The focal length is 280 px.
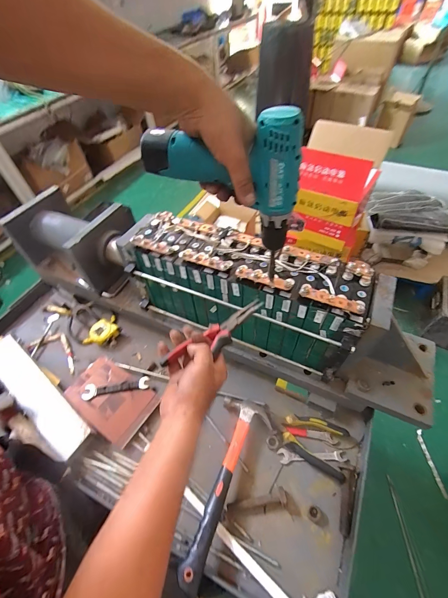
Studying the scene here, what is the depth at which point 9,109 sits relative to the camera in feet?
5.445

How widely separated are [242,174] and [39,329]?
803mm

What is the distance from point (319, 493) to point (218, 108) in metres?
0.675

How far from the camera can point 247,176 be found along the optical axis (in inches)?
13.10

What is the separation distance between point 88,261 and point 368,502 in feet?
4.734

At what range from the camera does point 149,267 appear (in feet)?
2.013

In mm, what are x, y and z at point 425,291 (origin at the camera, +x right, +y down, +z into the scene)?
(1210, -45, 1657)

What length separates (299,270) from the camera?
1.741 ft

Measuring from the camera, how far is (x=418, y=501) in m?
1.094

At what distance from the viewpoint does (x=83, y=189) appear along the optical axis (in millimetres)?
2390

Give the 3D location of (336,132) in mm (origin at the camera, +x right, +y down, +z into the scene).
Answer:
(511, -758, 1257)

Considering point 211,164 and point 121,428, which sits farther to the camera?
point 121,428

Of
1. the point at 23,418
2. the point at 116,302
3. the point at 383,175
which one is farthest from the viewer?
the point at 383,175

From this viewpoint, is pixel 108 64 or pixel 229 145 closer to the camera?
pixel 108 64

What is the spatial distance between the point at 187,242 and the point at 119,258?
0.240 metres

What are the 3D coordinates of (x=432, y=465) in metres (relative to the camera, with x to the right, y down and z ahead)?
(0.853, 0.682, 1.130)

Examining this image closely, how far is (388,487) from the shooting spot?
1.164 m

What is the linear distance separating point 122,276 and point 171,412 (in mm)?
523

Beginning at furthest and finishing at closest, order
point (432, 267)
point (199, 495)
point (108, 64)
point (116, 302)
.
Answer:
point (432, 267)
point (116, 302)
point (199, 495)
point (108, 64)

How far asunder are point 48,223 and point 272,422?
2.652ft

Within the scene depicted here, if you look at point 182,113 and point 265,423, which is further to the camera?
point 265,423

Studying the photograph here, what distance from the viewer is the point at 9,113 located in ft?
5.373

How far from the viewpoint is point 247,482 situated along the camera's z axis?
57.3cm
